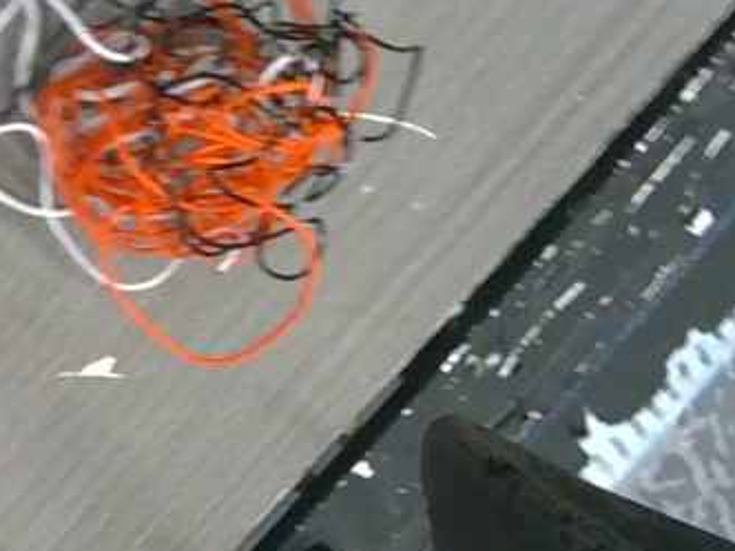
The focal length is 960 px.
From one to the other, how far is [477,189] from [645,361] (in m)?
0.130

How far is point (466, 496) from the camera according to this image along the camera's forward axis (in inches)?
5.18

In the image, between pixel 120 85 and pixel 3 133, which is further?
pixel 3 133

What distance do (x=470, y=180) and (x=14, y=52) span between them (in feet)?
0.579

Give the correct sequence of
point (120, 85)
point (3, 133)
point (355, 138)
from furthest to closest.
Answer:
point (355, 138)
point (3, 133)
point (120, 85)

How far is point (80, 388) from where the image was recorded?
315 millimetres

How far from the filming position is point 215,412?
34.8 centimetres

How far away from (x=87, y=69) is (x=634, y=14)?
0.725 ft

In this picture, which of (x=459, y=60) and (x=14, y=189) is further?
(x=459, y=60)

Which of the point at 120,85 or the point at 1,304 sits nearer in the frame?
the point at 120,85

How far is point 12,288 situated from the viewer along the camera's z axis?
0.953ft

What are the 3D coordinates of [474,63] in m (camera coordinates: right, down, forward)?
(0.035, -0.075, 0.356)

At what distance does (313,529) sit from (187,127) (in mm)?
205

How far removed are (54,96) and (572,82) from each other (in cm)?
20.5

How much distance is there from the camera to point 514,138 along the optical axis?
0.377 m

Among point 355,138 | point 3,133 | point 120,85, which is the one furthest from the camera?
point 355,138

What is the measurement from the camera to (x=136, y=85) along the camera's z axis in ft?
0.810

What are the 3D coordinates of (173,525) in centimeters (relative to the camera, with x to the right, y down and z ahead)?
(-7.3, 9.5, 35.5)

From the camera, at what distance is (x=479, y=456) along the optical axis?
0.128 metres

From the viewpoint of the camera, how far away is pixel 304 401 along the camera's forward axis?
367 mm

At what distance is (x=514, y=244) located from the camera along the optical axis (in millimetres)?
397

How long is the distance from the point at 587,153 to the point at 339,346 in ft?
0.403

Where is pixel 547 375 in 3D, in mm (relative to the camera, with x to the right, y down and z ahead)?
(73, 42, 428)
